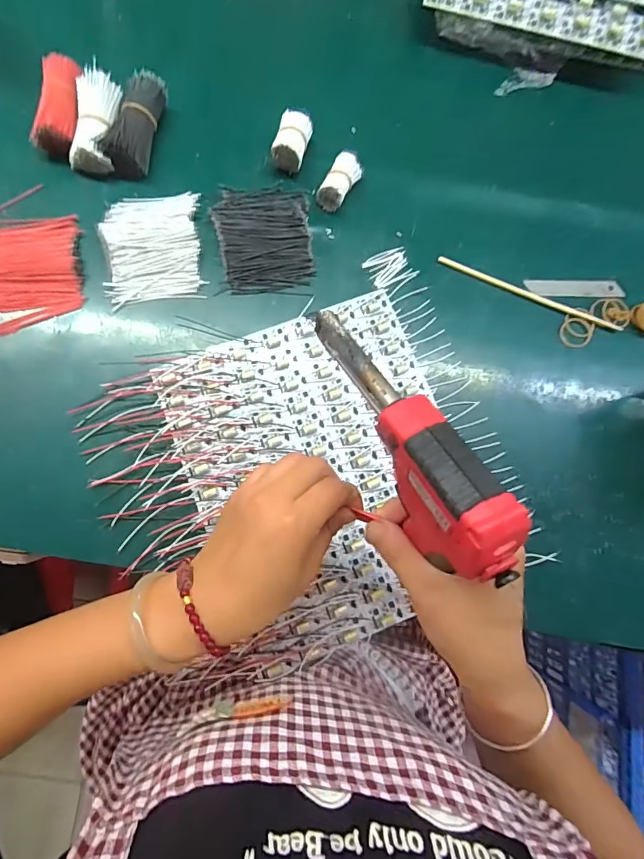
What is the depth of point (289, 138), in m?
0.418
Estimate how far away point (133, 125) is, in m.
0.408
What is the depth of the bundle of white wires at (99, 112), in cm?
42.3
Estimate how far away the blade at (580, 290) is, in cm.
43.6
